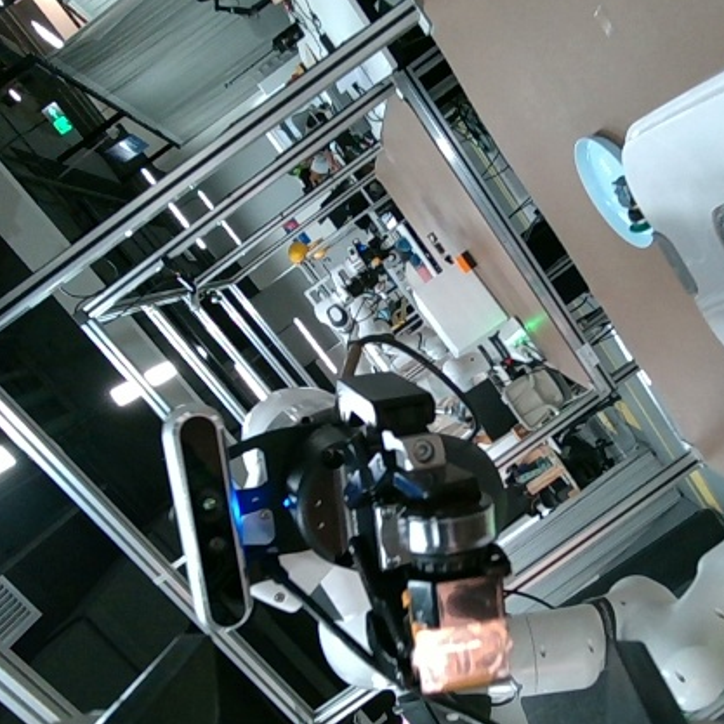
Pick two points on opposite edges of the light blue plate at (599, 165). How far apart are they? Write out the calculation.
True size ≈ 17.7 cm
Opposite edges: (589, 137), (632, 243)
Size in pixels = sqrt((632 - 589)^2 + (243 - 137)^2) = 114 px
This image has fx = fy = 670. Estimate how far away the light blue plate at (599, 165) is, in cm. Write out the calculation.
Depth = focal length * true size / size in pixels = 670 * 17.7 / 114 = 104.0 cm
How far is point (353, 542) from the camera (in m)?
0.328
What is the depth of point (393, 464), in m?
0.271
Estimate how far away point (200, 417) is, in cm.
33.1
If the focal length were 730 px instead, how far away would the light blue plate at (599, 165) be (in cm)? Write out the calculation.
Depth = focal length * true size / size in pixels = 730 * 17.7 / 114 = 113.3 cm
